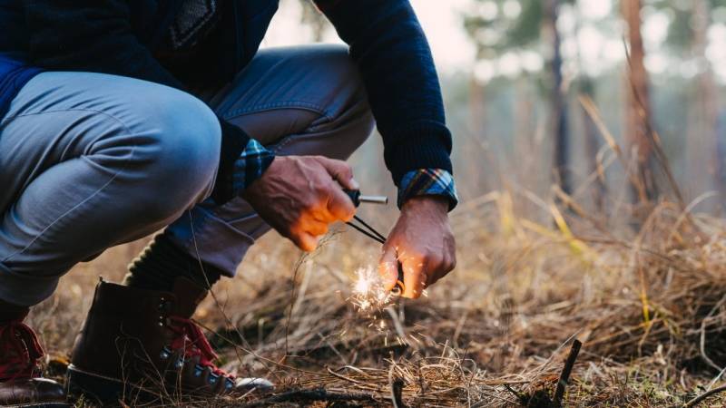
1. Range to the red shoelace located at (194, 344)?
roughly 1.50 m
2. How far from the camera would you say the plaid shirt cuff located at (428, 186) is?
roughly 1.43 m
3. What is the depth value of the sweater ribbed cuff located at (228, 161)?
roughly 1.33 m
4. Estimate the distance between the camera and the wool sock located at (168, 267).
roughly 1.52 m
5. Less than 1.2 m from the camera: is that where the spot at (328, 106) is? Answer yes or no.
no
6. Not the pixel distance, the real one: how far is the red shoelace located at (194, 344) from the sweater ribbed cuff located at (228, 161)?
roughly 0.33 m
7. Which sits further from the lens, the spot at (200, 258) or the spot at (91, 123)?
the spot at (200, 258)
